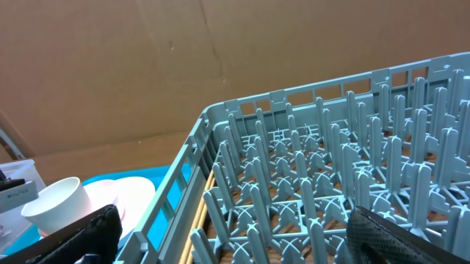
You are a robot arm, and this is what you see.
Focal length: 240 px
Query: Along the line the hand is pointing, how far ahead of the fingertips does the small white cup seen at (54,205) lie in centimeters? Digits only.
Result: 16.9
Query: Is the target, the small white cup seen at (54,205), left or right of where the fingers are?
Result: left
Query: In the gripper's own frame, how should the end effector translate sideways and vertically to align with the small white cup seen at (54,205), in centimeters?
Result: left 23.6, down 14.8
